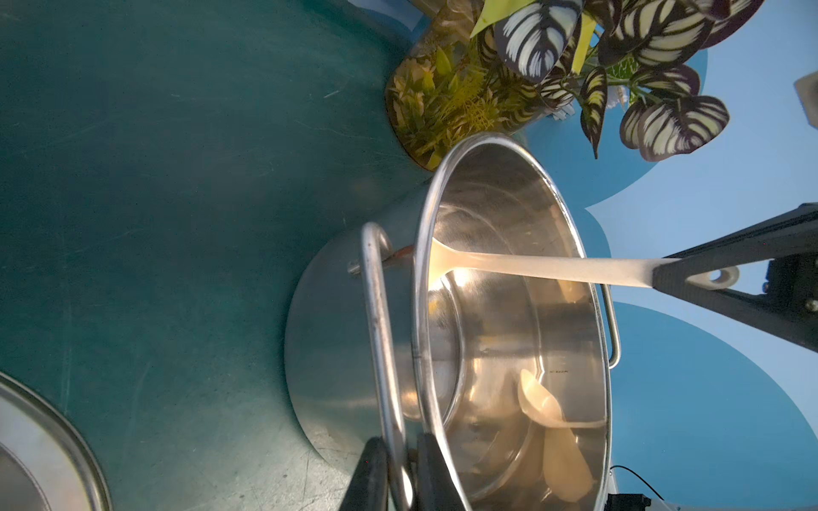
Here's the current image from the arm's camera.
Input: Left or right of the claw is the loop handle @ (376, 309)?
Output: left
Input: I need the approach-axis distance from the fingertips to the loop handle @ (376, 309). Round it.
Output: 1 in
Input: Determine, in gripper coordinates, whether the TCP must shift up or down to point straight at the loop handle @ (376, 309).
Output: up
